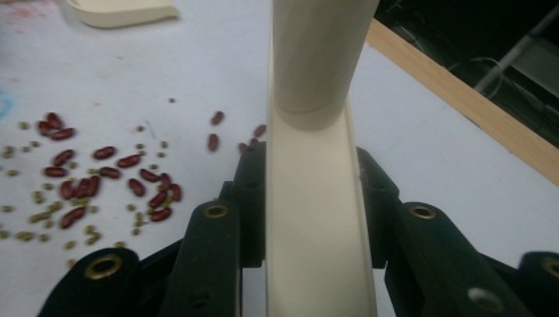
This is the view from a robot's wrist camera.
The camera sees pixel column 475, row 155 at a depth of 289 millimeters.
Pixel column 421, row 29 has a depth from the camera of 1665 millimeters.
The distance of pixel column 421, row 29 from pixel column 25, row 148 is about 1926 millimeters.
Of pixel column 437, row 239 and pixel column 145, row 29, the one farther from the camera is pixel column 145, row 29.
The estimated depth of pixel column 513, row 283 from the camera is 60 millimeters.
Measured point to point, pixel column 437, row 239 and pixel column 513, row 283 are 18 millimeters apart.
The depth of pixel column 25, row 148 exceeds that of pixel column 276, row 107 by 109 millimeters.
